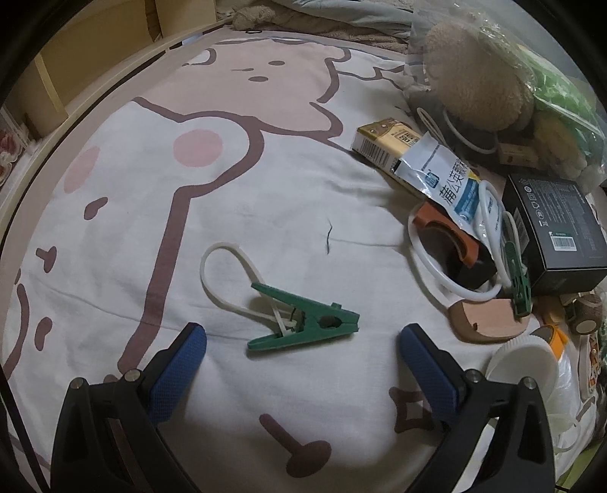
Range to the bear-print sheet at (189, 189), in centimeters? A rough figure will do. 13 cm
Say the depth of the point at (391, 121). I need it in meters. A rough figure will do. 0.17 m
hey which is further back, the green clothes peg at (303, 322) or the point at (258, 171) the point at (258, 171)
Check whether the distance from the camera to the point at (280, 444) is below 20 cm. yes
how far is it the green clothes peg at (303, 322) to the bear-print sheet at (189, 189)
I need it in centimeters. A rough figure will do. 11 cm
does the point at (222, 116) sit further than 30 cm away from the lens no
